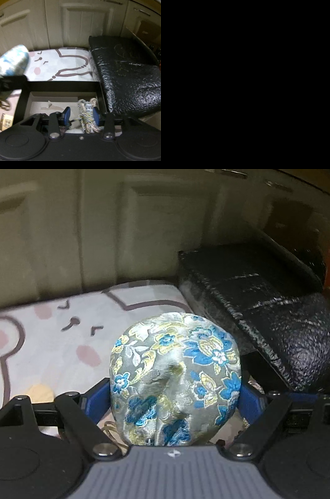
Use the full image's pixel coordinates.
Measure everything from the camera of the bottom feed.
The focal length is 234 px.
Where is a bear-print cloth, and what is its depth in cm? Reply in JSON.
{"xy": [19, 344], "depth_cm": 33.1}
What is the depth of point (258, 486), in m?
0.042
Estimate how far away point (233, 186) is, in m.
0.416
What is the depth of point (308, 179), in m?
0.443
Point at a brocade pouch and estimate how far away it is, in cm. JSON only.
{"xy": [175, 378], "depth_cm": 10.4}
